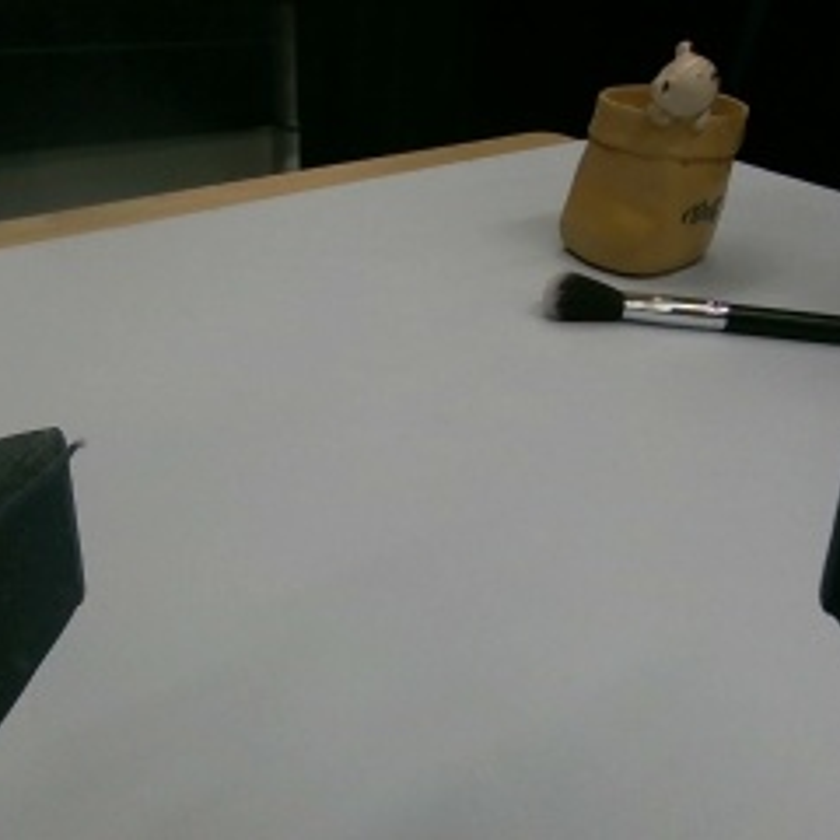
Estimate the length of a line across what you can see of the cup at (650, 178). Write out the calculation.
Real size: about 7.2 cm
Opposite edges: (582, 158), (723, 200)
Size in the image = sqrt((723 - 582)^2 + (200 - 158)^2) = 147 px
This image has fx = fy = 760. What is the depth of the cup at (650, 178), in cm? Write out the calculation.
Depth = focal length * real size / size in the image = 760 * 7.2 / 147 = 37.2 cm
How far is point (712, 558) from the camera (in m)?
0.22
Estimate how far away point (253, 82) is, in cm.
174.1
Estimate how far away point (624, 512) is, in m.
0.23
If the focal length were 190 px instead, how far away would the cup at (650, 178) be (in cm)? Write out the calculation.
Depth = focal length * real size / size in the image = 190 * 7.2 / 147 = 9.3 cm
